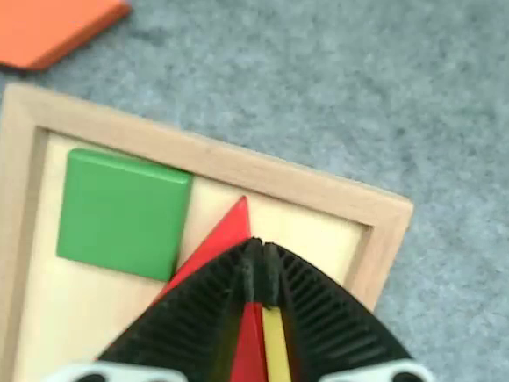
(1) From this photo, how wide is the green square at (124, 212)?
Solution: That'd be about 3.5 cm.
